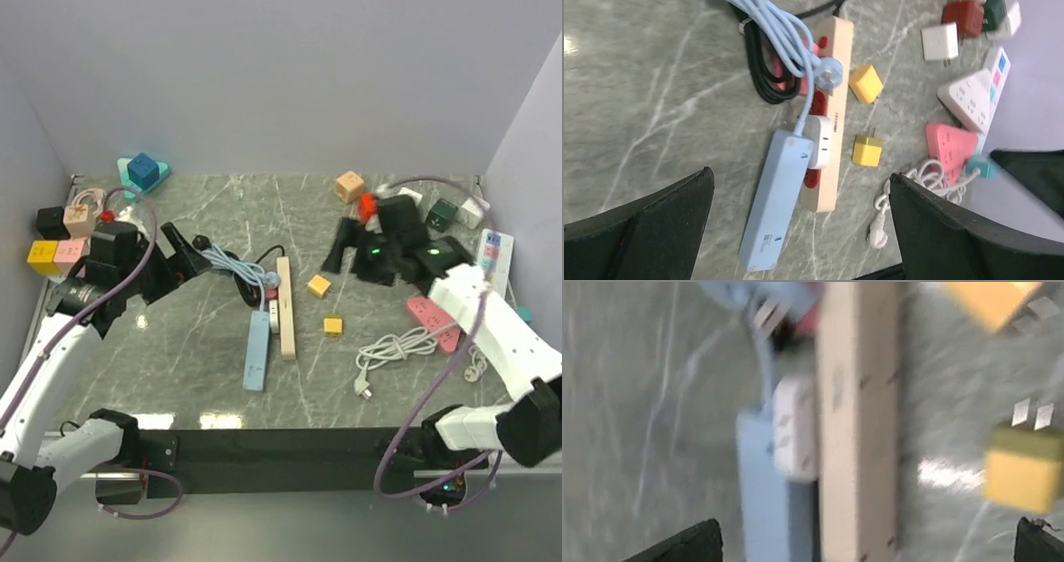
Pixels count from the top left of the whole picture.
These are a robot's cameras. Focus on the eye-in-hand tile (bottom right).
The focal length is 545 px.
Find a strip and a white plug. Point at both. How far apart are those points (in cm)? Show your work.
Strip: at (857, 360), depth ≈ 31.1 cm
White plug: at (795, 427), depth ≈ 32.2 cm
Gap in the image plane ≈ 5.3 cm
Depth gap = 32.2 - 31.1 = 1.1 cm
Straight-line distance = sqrt(gap in the image plane^2 + depth gap^2) = sqrt(5.3^2 + 1.1^2) = 5.4 cm
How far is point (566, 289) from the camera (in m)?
0.483
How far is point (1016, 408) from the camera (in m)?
0.321
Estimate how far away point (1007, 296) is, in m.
0.282
